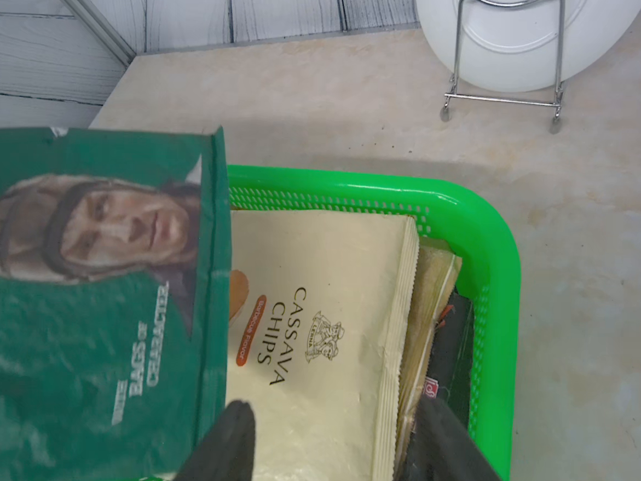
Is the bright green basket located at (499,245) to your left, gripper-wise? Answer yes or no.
No

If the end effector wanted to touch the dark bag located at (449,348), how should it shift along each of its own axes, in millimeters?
It's 75 mm to the right, 109 mm down and 119 mm forward in the gripper's frame.

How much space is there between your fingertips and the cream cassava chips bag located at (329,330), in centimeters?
Around 16.2 cm, I'd say.

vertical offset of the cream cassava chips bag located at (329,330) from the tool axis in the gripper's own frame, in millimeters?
It's 102 mm down.

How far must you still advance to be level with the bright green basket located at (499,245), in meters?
0.150 m or so.

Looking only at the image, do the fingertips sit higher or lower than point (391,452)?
In the image, the fingertips appear higher than point (391,452).

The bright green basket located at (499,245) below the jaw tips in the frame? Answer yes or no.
No.

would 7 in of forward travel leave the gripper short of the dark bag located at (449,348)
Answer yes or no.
No

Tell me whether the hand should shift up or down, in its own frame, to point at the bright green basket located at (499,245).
Move the gripper down.

